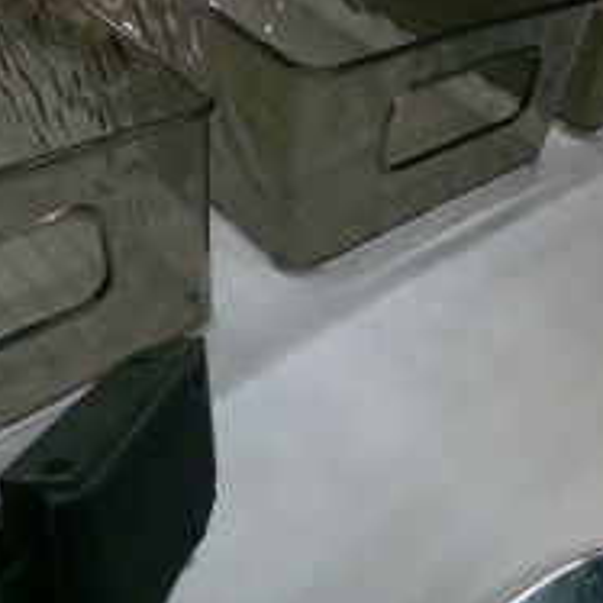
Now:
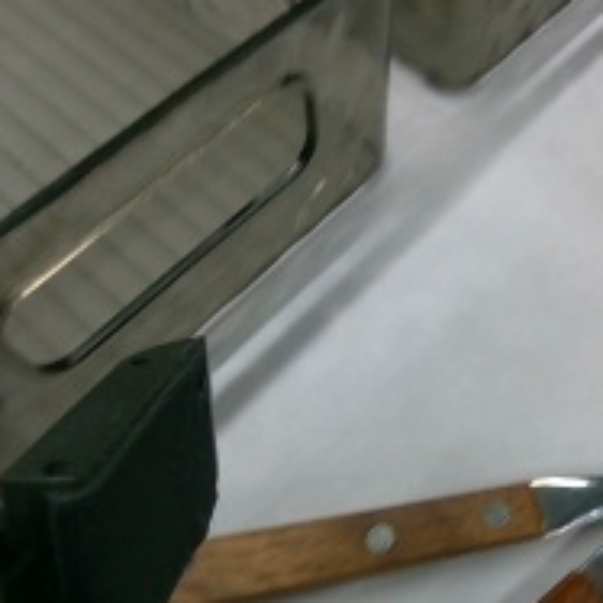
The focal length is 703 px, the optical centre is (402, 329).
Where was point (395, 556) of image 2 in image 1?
out of view
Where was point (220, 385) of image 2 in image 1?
out of view
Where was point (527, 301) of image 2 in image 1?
[317, 468]
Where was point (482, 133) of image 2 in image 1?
[313, 310]
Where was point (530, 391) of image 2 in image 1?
[296, 560]
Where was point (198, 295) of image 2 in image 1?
out of view
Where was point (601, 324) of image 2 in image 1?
[388, 500]
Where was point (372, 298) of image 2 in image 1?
hidden
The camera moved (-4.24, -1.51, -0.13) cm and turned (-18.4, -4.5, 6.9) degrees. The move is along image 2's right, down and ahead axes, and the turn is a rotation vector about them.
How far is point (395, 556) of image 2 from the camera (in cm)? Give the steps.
In image 1: out of view, so can't triangulate
Depth by eye ≈ 15.7 cm
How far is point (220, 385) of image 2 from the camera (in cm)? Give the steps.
In image 1: out of view, so can't triangulate
Depth by eye ≈ 18.3 cm
